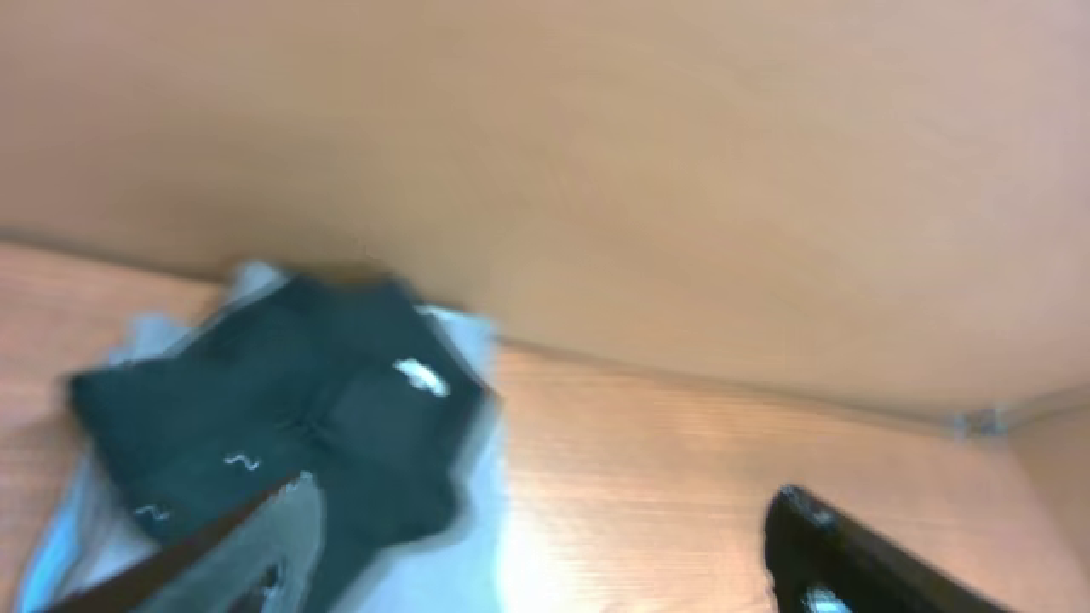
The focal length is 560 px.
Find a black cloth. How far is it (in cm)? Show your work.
Location: (281, 399)
Opposite edges: (141, 525), (453, 354)
Apparent size = sqrt((453 - 141)^2 + (525 - 354)^2) = 356 px
Real size ≈ 21.4 cm
Depth = focal length * real size / apparent size = 560 * 21.4 / 356 = 33.7 cm
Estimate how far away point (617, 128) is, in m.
0.341
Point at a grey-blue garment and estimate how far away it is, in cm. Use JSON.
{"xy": [433, 576], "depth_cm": 37.1}
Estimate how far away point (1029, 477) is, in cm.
102.8
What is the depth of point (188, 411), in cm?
28.6
